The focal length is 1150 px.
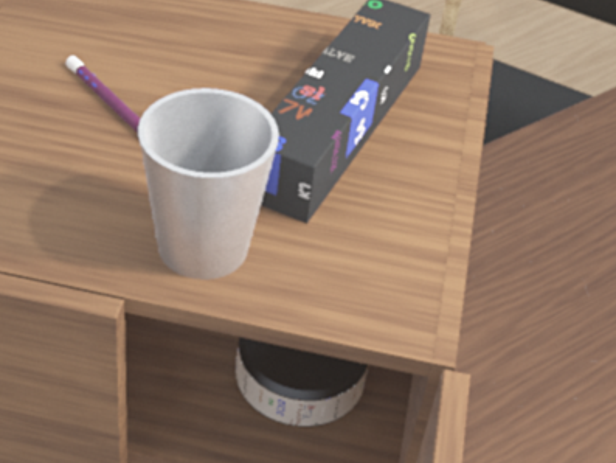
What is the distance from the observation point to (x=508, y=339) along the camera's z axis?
47.43 inches

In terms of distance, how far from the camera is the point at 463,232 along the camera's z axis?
0.670 meters

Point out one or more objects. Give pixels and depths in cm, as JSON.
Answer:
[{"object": "pen", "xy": [104, 93], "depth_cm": 72.0}]

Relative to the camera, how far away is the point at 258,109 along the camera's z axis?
60.0 cm

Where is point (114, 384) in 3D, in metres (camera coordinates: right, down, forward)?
(-0.108, 0.086, 0.636)

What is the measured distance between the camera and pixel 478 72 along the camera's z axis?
78.7 cm

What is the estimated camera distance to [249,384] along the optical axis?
0.726m

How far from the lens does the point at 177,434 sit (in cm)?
71.8

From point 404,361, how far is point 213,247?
4.56 inches

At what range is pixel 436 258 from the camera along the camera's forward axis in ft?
2.141

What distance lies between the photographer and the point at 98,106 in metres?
0.722

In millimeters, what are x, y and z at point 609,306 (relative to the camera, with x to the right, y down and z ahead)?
(323, 81, 1254)

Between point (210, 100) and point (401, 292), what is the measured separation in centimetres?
14.7
